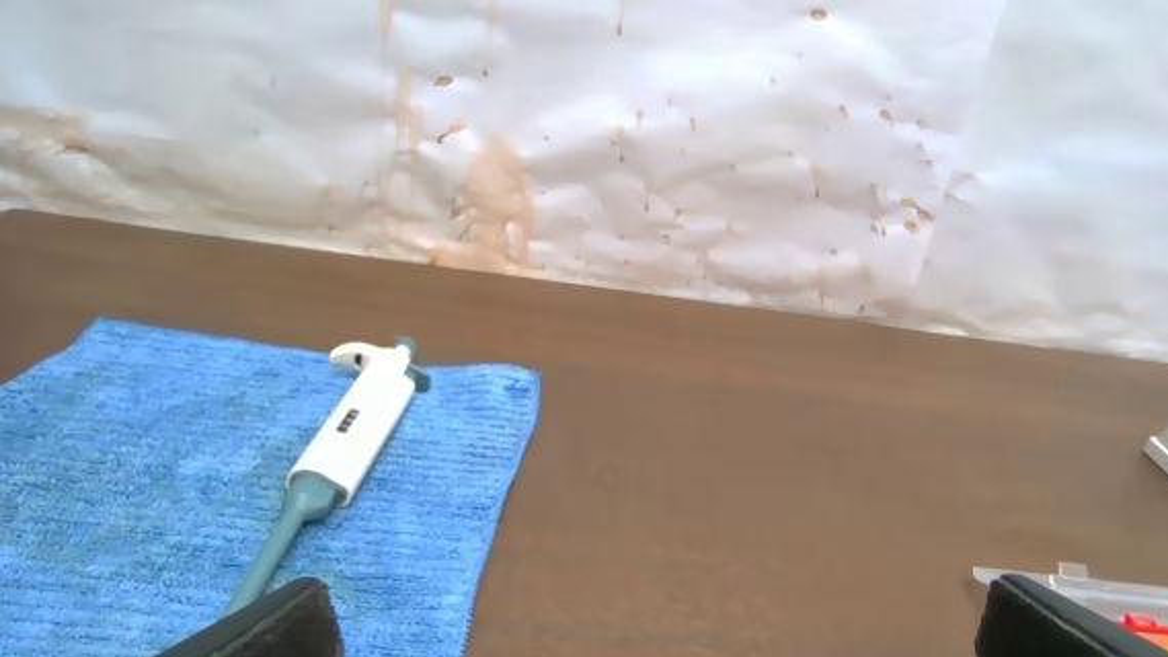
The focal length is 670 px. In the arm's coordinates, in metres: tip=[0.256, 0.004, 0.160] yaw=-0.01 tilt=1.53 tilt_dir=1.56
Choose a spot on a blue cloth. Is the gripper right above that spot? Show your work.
Blue cloth: at (161, 421)
Where the gripper would land: below the image
Error right in the image ≈ -0.258 m
Error up in the image ≈ 0.218 m
Image right, in the arm's axes = (cos(yaw), sin(yaw)) = (cos(-0.01), sin(-0.01)) = (1.000, -0.010)
Image up, in the arm's axes = (-sin(yaw), cos(yaw)) = (0.010, 1.000)
Move = error right · image right + error up · image up = -0.258 · (1.000, -0.010) + 0.218 · (0.010, 1.000) = (-0.256, 0.221) m
Target = tip + move = (0.256, 0.004) + (-0.256, 0.221) = (0.000, 0.225) m
Distance to move = √((-0.256)² + 0.221²) = 0.338 m
Lined up (within 0.02 m)? 0.338 ≥ 0.02, so no
